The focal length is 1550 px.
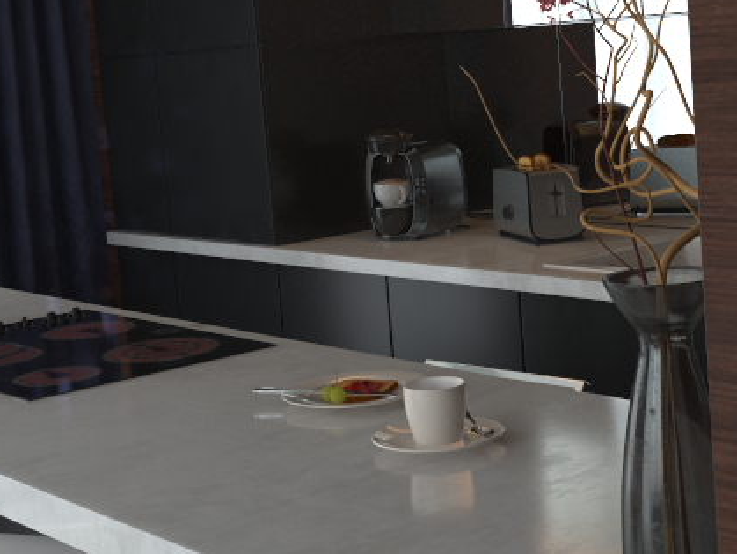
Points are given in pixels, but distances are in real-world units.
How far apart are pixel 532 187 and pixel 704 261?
278 cm

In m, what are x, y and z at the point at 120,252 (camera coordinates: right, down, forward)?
(-0.81, -0.08, 5.10)

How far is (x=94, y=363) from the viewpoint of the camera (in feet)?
9.51

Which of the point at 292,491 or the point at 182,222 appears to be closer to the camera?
the point at 292,491

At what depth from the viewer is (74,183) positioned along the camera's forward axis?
199 inches

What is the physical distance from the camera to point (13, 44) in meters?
4.86

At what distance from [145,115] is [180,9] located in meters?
0.41

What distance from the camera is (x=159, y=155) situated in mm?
4802

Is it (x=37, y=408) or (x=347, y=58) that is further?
(x=347, y=58)

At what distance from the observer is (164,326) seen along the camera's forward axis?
10.6ft

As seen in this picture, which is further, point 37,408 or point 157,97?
point 157,97

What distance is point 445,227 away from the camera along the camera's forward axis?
4328mm

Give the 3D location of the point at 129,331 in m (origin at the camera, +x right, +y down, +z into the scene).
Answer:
(-0.49, 0.11, 3.20)

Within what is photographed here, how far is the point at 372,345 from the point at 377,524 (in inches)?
89.4

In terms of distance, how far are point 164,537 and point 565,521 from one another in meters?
0.47

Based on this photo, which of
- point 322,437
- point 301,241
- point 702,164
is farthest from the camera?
point 301,241

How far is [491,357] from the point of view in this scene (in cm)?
371

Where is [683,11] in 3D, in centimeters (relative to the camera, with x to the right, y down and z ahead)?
(76, -64, 368)

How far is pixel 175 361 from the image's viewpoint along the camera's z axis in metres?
2.85

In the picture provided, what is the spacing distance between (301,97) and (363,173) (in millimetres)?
308

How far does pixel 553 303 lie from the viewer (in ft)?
11.5

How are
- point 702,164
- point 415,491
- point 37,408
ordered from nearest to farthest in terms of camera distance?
point 702,164 → point 415,491 → point 37,408

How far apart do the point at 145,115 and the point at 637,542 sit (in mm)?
1972
